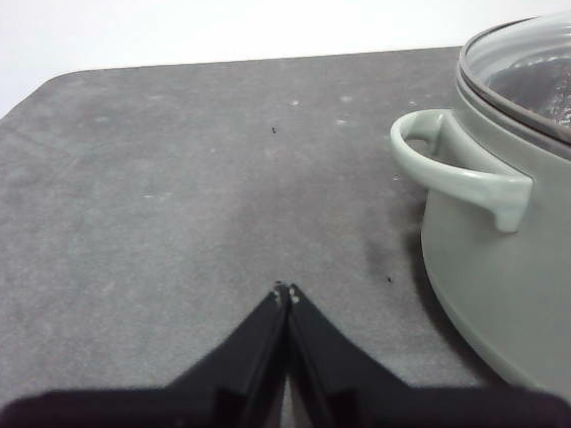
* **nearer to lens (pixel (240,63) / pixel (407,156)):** pixel (407,156)
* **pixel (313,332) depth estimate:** 100 millimeters
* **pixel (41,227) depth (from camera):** 375 millimeters
